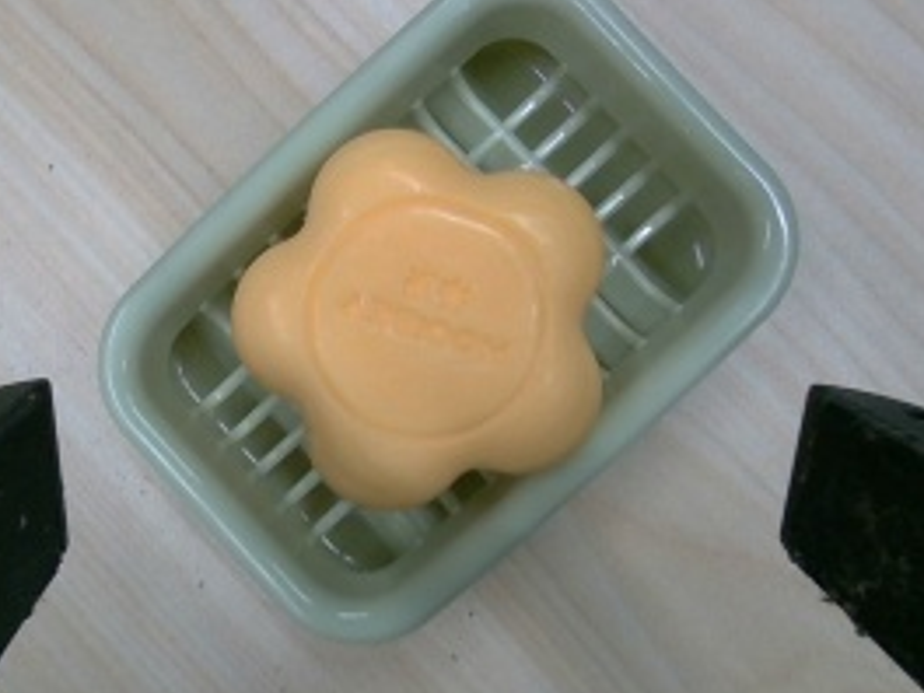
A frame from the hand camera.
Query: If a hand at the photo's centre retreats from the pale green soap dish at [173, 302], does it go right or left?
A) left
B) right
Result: B) right
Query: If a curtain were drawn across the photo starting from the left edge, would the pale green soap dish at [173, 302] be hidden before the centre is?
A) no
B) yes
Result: B) yes
